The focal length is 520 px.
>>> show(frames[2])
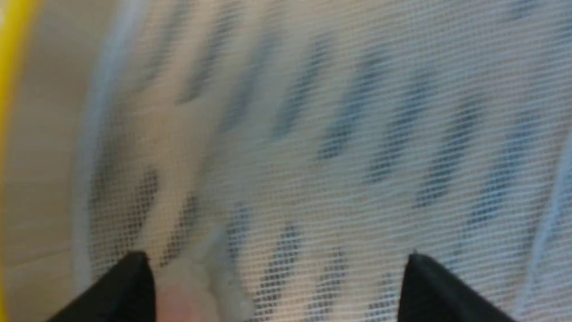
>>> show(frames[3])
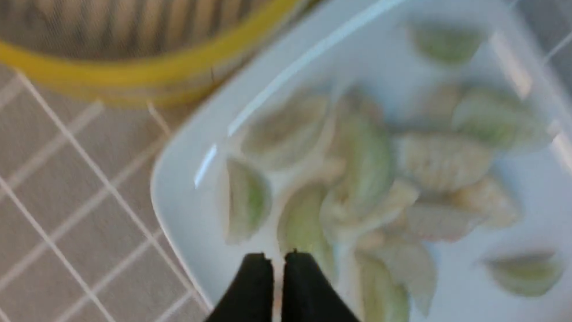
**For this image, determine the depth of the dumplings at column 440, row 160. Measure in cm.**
Around 30.3cm.

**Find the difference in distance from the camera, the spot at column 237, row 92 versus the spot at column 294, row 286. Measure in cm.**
Around 20.5cm.

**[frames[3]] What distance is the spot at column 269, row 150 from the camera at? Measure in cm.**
Around 29.9cm.

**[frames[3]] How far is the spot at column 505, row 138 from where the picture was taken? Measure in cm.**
Around 31.4cm.

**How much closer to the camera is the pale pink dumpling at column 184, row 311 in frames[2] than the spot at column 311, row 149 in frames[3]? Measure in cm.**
17.0cm.

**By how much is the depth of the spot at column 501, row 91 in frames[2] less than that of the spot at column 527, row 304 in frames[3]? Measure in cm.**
19.6cm.

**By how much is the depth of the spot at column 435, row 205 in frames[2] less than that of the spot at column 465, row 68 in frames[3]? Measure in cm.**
18.6cm.

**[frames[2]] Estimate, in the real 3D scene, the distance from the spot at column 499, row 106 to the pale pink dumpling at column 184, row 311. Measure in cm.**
Around 9.6cm.

